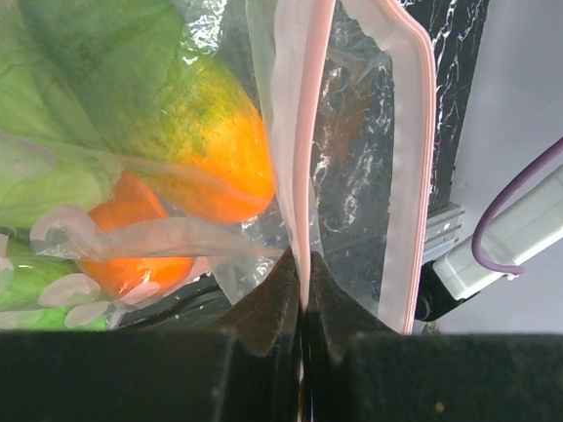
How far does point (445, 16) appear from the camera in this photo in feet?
1.793

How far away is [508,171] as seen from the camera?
0.697m

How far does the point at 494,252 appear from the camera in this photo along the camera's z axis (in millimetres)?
451

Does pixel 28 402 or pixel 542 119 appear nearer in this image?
pixel 28 402

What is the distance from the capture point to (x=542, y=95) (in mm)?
634

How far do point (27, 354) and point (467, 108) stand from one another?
0.760 m

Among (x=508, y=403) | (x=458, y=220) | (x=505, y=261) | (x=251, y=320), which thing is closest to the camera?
(x=508, y=403)

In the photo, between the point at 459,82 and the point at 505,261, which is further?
the point at 459,82

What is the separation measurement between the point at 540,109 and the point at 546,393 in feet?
2.453

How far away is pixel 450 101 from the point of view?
63.0 cm

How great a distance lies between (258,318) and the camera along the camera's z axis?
85 millimetres

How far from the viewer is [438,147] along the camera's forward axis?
65.0 centimetres

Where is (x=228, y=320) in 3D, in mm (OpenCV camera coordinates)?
(-10, 22, 85)

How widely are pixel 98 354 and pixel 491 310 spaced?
86.6cm

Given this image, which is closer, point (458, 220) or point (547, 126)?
point (547, 126)

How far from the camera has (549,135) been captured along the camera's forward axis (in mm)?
636

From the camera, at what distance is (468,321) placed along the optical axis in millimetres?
812

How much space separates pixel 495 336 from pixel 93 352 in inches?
1.23

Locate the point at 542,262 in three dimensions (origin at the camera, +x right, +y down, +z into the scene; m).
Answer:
(0.445, 0.088, 0.685)

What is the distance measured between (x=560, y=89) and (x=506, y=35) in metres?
0.123

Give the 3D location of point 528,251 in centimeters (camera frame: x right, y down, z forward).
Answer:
(25.9, 4.3, 42.3)

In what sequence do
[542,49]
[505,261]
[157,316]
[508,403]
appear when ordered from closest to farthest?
1. [508,403]
2. [157,316]
3. [505,261]
4. [542,49]

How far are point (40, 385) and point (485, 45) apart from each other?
76.3 centimetres
